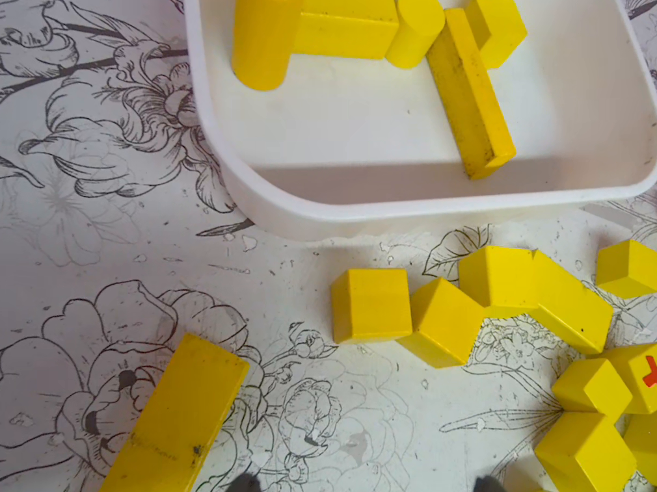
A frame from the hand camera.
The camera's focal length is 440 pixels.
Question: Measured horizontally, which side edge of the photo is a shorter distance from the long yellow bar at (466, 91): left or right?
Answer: Right

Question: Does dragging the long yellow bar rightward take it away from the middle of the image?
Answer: Yes

